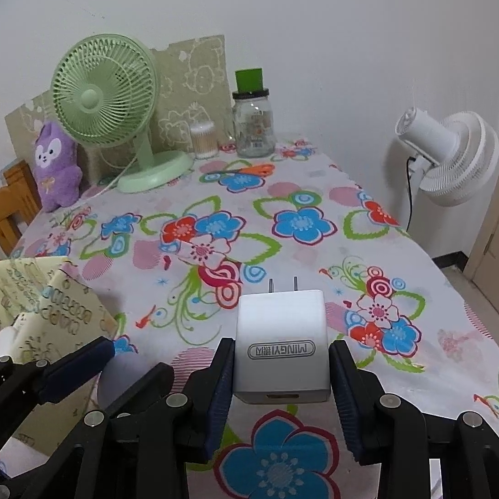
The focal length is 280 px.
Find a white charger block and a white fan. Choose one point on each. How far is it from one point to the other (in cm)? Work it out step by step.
White charger block: at (281, 343), depth ≈ 11.3 cm
White fan: at (459, 150), depth ≈ 54.7 cm
Gap across the image ≈ 55.4 cm
Depth gap = 54.7 − 11.3 = 43.4 cm
Distance = √(gap across the image² + depth gap²) = √(55.4² + 43.4²) = 70.4 cm
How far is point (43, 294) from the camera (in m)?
0.15
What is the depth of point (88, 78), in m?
0.28
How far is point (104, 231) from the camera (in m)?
0.37
